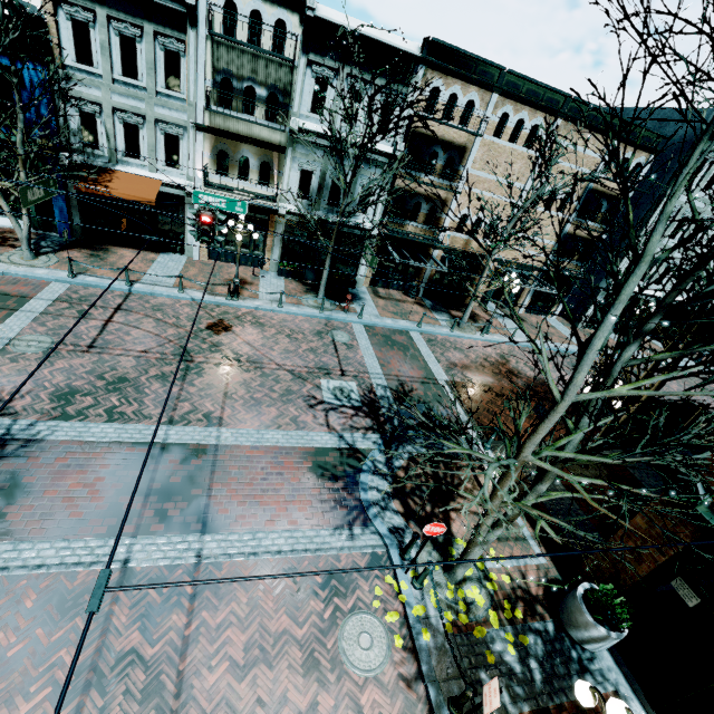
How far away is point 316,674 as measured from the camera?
6.26 meters

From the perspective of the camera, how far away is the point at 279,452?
10023 millimetres

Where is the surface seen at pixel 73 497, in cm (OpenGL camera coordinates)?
(-608, -300, -764)

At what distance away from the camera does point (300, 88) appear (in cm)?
1573

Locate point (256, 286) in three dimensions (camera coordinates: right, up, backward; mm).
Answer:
(-5139, 3606, -18172)

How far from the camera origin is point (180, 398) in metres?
10.7

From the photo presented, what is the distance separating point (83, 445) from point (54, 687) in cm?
483

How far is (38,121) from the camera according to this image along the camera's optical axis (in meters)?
14.6

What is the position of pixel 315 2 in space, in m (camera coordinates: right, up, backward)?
(-1.62, 13.71, -13.82)

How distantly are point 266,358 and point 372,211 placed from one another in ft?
35.7

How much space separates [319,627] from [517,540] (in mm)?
5643

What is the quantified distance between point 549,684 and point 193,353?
12888mm

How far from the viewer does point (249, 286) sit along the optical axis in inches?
708

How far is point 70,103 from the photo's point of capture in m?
14.8

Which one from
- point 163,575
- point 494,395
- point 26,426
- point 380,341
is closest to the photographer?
point 163,575

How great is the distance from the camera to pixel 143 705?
5434 millimetres

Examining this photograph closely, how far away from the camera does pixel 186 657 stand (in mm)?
6004

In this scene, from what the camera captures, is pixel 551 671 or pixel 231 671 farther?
pixel 551 671

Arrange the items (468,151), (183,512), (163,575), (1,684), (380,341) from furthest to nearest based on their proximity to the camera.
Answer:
(468,151) → (380,341) → (183,512) → (163,575) → (1,684)

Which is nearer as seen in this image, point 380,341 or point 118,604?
point 118,604

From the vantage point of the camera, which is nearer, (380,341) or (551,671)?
(551,671)

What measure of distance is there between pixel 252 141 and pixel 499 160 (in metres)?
12.9

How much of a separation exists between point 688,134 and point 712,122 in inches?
1002
